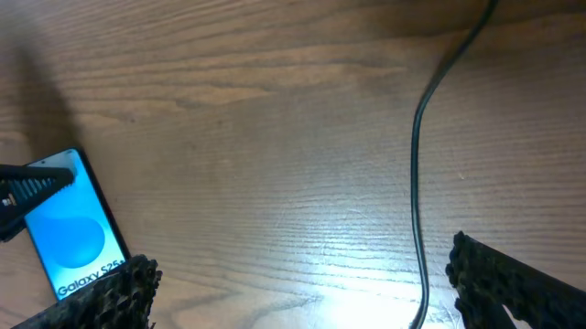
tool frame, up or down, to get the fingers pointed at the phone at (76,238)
Down
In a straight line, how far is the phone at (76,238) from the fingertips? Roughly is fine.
Around 32 centimeters
